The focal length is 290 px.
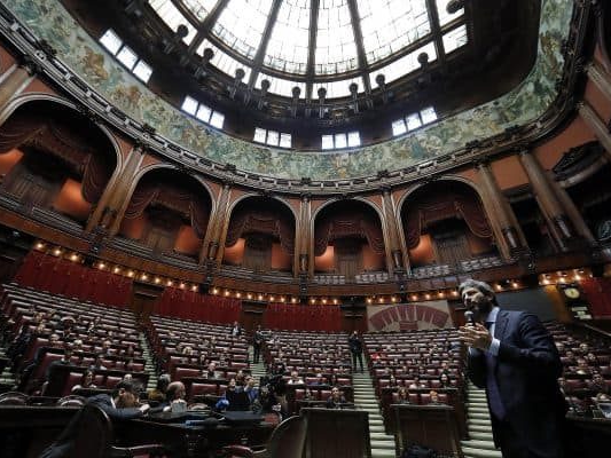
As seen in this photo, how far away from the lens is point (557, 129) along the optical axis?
1340cm

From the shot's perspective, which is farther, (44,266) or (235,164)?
(235,164)

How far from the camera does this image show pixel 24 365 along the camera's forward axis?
17.1 ft

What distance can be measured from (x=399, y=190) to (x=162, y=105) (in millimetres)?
14608

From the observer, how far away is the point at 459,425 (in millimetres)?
5230

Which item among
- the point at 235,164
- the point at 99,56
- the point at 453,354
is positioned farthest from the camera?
the point at 235,164

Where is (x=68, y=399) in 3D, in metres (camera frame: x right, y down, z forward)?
(-2.23, 1.59, 2.71)

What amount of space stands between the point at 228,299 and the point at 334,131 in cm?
1413

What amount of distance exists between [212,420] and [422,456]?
3.37 m

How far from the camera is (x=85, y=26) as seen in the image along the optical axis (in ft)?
45.3

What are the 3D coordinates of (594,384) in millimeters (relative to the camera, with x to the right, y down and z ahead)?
(5562, 2991, 5647)

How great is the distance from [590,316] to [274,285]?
13070 millimetres

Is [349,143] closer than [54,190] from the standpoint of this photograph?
No

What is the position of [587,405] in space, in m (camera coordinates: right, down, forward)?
(4.36, 2.74, 4.53)

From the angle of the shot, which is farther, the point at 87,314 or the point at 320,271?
the point at 320,271

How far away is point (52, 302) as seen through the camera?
30.5 feet

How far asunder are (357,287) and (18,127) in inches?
653

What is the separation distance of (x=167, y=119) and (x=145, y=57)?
397cm

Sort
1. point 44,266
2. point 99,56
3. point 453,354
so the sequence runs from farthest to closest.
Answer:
point 99,56 > point 44,266 > point 453,354

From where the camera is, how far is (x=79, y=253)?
11488 millimetres

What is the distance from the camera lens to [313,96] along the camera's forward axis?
2150cm

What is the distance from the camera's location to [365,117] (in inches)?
818

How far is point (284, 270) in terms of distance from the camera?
1899 centimetres
